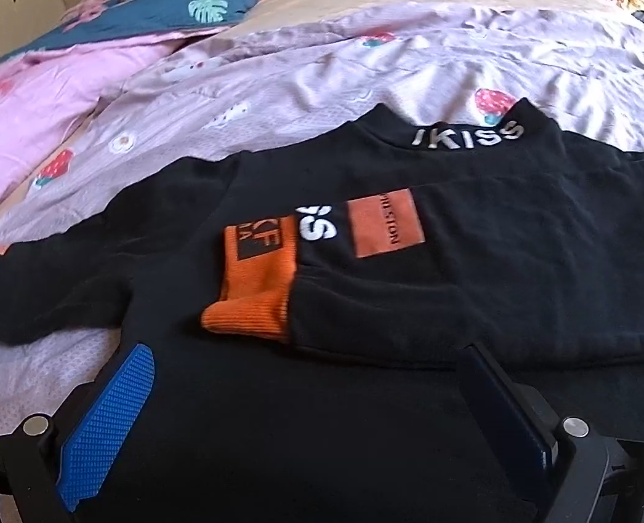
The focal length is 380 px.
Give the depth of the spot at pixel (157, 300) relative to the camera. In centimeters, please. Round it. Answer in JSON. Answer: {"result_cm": 21}
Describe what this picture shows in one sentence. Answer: A black sweatshirt with white collar lettering and an orange cuff lies on a bed with a pale strawberry-print sheet, with one sleeve folded across its front and two gripper fingers at the bottom of the view.
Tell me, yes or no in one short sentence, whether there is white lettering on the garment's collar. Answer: Yes, the collar has white lettering on it.
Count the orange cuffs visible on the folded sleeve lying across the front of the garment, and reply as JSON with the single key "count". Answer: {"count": 1}
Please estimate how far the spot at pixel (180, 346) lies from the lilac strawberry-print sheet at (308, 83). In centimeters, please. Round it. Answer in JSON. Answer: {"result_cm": 33}
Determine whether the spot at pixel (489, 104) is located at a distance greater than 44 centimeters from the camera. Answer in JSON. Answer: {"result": false}
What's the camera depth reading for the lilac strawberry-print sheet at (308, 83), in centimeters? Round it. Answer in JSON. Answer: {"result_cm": 40}
